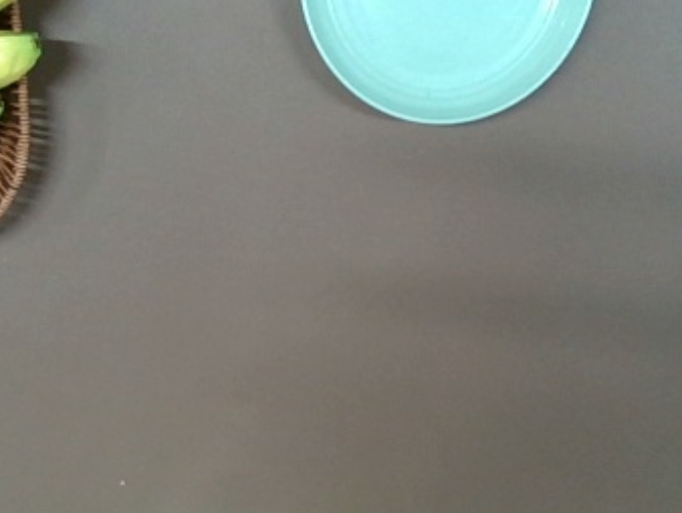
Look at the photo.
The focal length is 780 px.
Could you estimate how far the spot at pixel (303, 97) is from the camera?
about 57.8 cm

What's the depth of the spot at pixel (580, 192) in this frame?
about 60.1 cm

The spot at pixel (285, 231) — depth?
about 60.8 cm

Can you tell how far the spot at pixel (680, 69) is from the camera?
about 57.6 cm

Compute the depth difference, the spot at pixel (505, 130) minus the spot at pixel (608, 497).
about -9.6 cm

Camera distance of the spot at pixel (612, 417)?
about 65.9 cm

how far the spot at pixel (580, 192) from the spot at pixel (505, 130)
about 7.6 cm

